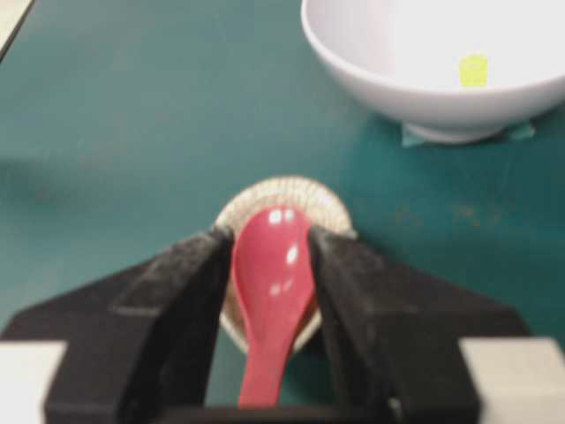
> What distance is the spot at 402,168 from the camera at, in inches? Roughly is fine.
Approximately 12 inches
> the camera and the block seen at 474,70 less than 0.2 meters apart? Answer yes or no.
No
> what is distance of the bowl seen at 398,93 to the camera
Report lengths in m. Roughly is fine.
Approximately 0.24 meters
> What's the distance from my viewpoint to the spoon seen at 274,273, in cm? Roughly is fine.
Approximately 24 centimeters
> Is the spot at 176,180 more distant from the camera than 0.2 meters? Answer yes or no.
Yes
